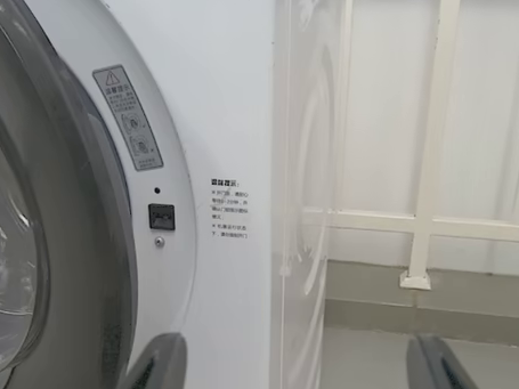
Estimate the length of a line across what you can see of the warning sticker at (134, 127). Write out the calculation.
True size ≈ 8.4 cm
Edges: (107, 67), (153, 168)
Apparent size = √((153 − 107)² + (168 − 67)²) = 111 px
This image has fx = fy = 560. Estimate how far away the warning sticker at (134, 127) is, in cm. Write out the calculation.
Depth = focal length × true size / apparent size = 560 × 8.4 / 111 = 42.4 cm
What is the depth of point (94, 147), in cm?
36.5
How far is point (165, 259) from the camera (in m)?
0.479
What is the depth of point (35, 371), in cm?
44.9
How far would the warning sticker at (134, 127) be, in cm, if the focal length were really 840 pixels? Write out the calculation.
Depth = focal length × true size / apparent size = 840 × 8.4 / 111 = 63.6 cm
